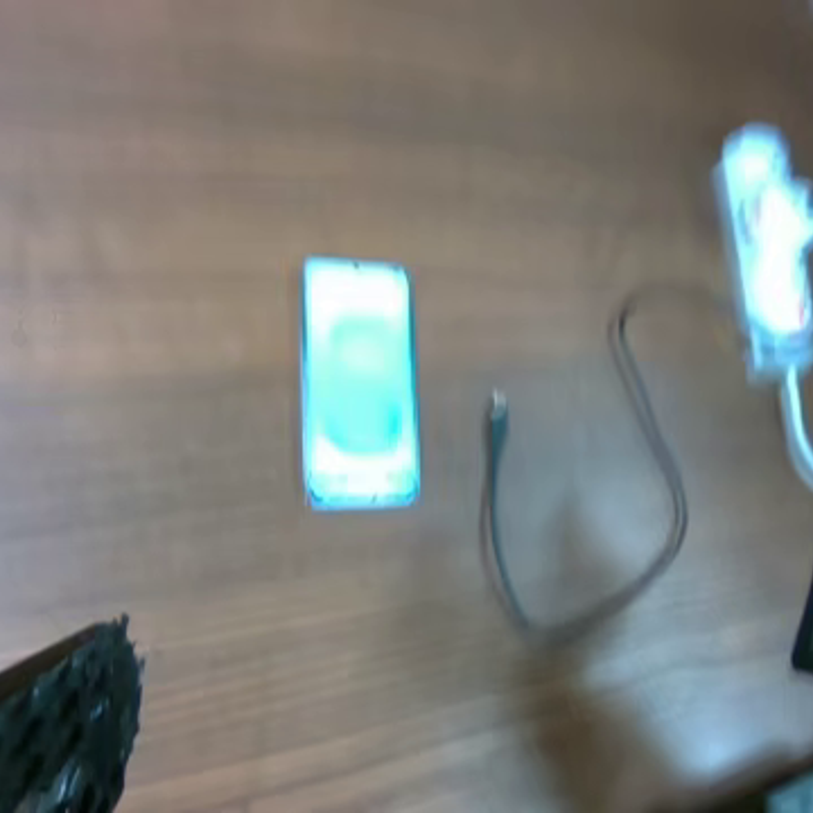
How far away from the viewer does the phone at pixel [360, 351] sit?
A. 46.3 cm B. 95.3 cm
A.
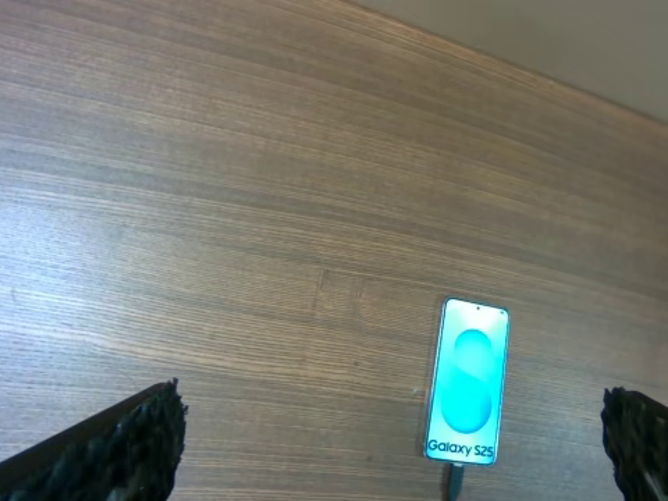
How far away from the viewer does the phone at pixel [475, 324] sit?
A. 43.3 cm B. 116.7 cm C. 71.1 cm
A.
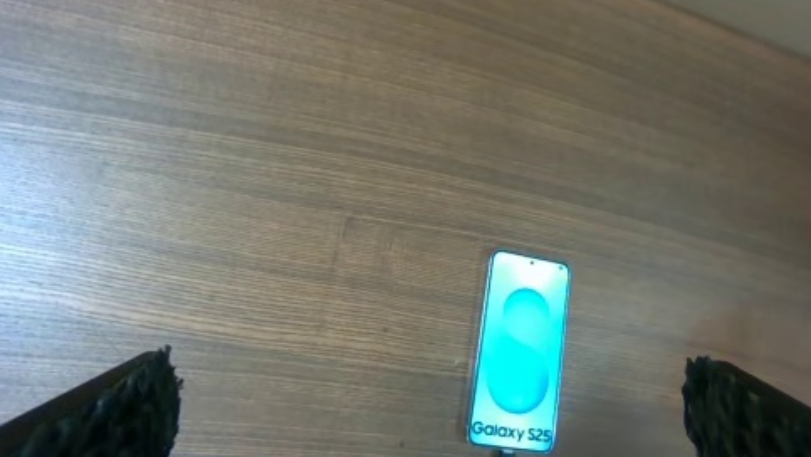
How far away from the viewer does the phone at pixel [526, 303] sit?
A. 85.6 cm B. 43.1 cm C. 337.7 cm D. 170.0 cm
B.
